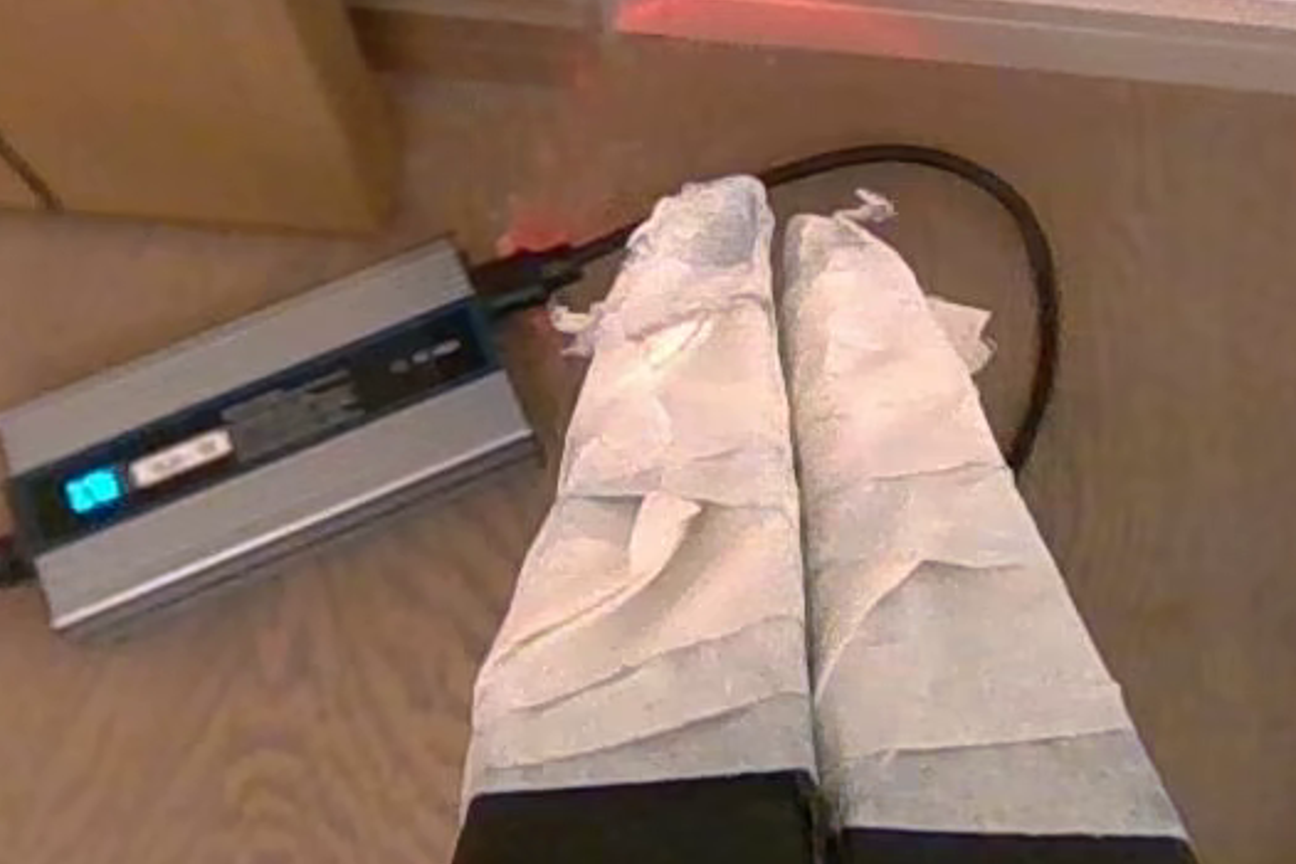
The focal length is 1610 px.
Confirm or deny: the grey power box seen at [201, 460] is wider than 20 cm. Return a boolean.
False
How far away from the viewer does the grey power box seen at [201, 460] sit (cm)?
About 70.1 cm
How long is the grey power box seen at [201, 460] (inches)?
About 8.7 in
